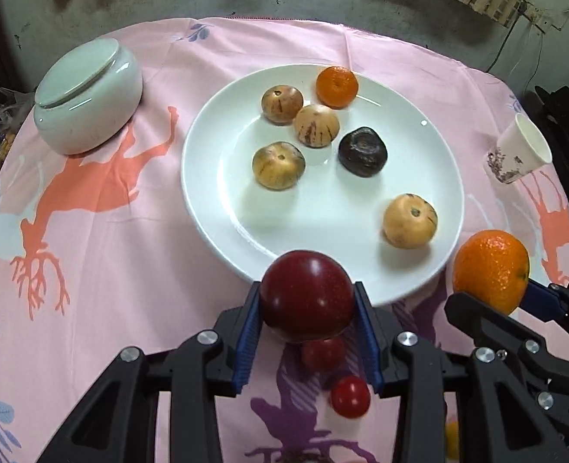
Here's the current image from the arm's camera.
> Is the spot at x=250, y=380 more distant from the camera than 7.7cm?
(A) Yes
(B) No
(A)
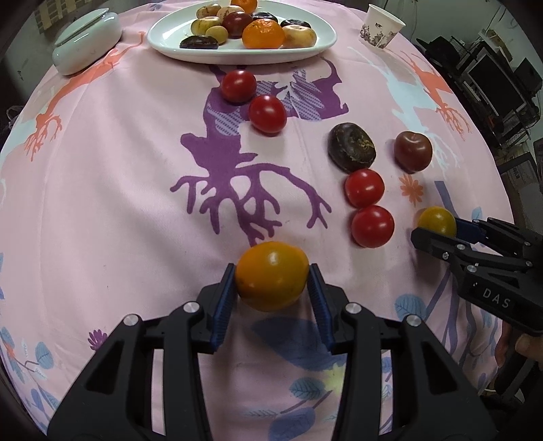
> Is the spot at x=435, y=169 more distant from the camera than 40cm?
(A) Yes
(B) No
(B)
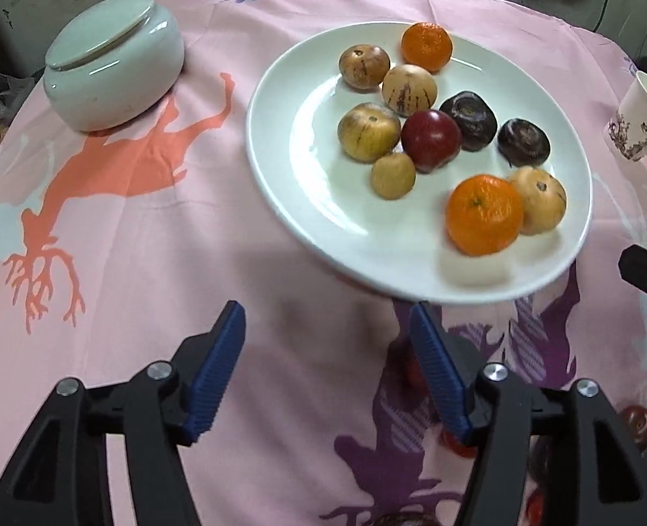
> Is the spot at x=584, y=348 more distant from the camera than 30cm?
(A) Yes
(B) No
(B)
